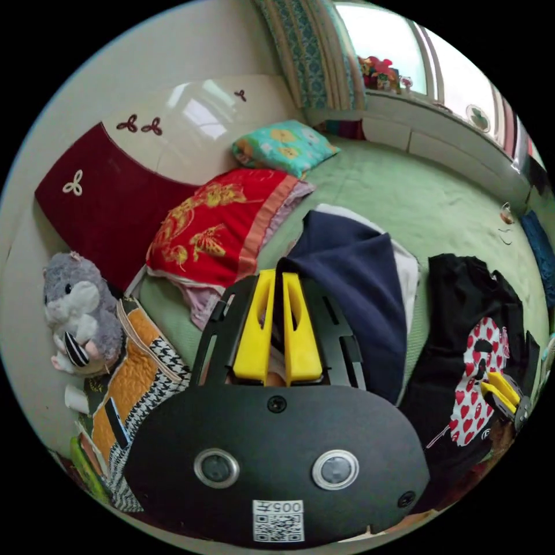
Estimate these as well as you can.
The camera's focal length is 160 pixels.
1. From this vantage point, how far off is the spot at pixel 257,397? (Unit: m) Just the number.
0.048
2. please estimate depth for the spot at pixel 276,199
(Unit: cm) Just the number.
48.1
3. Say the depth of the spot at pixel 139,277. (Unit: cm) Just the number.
47.7
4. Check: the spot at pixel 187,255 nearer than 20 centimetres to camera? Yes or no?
no
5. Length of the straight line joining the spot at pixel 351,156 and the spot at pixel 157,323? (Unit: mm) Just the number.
1184
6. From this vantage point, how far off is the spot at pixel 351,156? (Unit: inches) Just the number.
27.7
